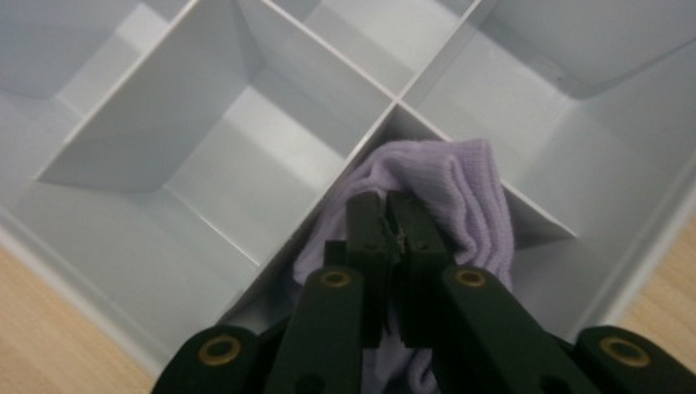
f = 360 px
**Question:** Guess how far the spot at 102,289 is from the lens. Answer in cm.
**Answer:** 7.4 cm

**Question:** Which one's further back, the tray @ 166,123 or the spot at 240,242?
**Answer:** The spot at 240,242

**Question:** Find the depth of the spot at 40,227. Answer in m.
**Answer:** 0.078 m

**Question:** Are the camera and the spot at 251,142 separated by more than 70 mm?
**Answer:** Yes

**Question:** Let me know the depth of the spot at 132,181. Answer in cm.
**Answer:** 12.8 cm

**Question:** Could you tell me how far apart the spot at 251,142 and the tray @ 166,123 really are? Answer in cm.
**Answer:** 3.5 cm

